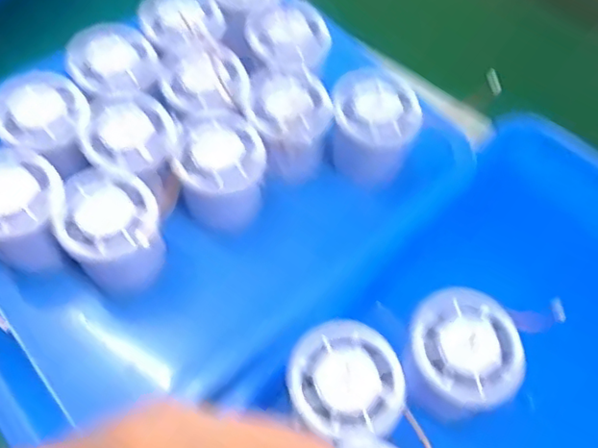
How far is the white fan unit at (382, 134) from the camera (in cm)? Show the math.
Opposite edges: (372, 67), (372, 186)
Actual size ≈ 8.1 cm
Size in the image = 186 - 67 = 119 px
Focal length ≈ 580 px
Distance = focal length × actual size / size in the image = 580 × 8.1 / 119 = 39.5 cm
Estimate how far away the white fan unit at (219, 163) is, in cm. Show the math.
Opposite edges: (219, 109), (219, 230)
Actual size ≈ 7.7 cm
Size in the image = 230 - 109 = 121 px
Distance = focal length × actual size / size in the image = 580 × 7.7 / 121 = 36.9 cm
